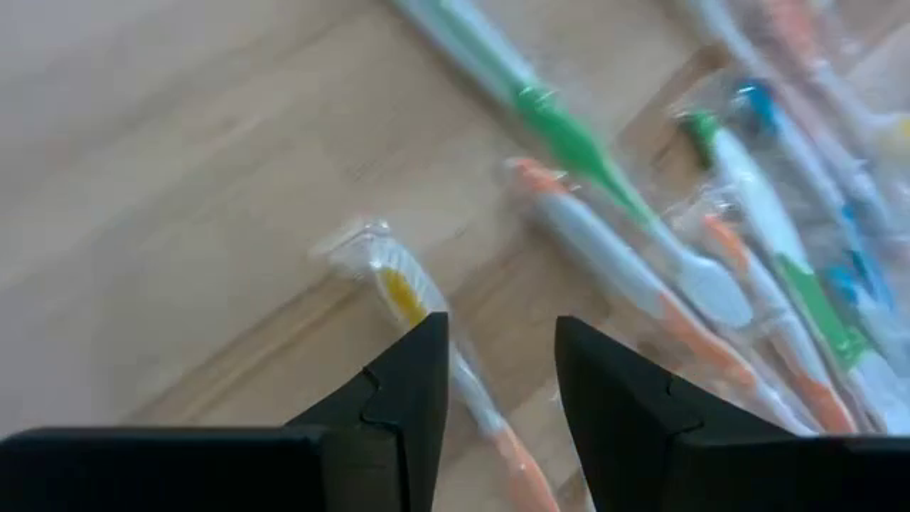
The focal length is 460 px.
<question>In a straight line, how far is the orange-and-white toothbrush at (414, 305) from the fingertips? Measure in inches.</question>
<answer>About 1.3 inches from the orange-and-white toothbrush at (414, 305).</answer>
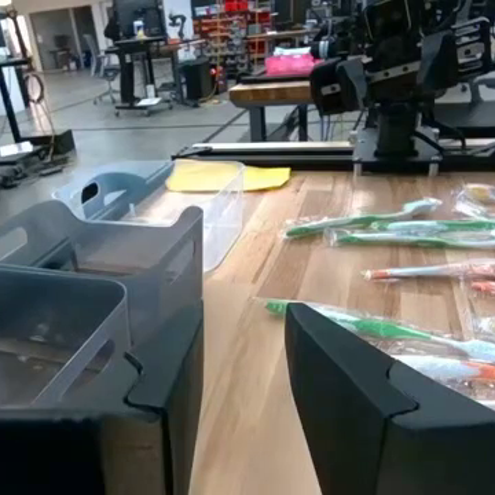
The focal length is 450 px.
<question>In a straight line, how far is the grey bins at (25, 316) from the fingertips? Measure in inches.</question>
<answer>About 12.6 inches from the grey bins at (25, 316).</answer>
